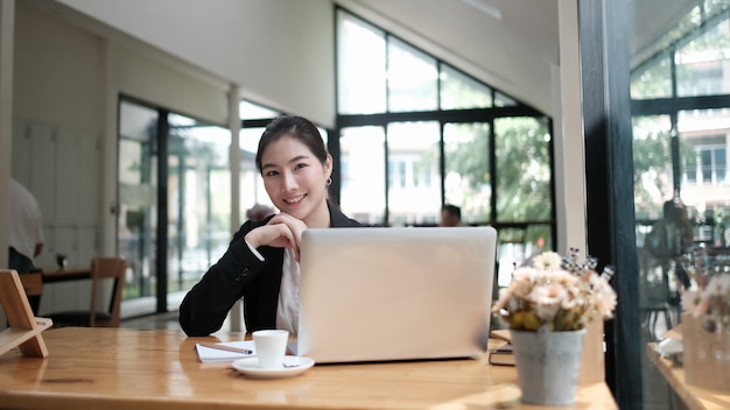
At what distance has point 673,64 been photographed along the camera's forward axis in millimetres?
1799

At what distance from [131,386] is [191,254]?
8171mm

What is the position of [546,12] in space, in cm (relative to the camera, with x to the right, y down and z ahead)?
(155, -165, 573)

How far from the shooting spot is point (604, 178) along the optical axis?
82.1 inches

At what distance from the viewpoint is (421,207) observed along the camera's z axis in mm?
10523

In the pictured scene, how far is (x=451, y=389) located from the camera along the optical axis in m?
1.21

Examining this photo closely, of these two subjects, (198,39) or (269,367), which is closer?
(269,367)

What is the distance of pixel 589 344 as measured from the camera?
131 cm

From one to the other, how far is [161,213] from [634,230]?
24.2ft

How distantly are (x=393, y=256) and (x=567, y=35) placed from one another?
4.46ft

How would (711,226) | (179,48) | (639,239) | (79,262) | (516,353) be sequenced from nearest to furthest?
1. (516,353)
2. (711,226)
3. (639,239)
4. (179,48)
5. (79,262)

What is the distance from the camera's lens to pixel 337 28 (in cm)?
1109

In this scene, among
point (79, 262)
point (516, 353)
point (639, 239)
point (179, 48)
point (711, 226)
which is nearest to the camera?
point (516, 353)

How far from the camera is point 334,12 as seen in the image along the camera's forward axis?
11.1m

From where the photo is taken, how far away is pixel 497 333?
1812mm

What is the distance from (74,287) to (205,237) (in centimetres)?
260

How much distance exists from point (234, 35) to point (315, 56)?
9.79ft

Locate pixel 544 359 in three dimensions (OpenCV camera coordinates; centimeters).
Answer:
(30, 26, 112)

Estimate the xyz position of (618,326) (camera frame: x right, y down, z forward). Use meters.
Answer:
(0.75, 0.36, 1.99)

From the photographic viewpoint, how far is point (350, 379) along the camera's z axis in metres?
1.30

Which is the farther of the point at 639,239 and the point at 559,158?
the point at 559,158

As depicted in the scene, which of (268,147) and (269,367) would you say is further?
(268,147)

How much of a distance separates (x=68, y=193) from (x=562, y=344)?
22.5 ft
